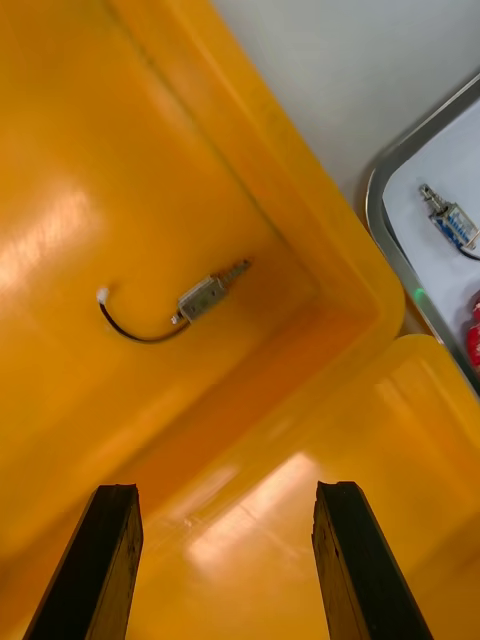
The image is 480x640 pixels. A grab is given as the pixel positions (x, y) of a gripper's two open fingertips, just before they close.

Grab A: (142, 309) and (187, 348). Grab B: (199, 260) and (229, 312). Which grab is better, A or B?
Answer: B

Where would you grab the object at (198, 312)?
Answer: [[184, 272], [219, 316]]

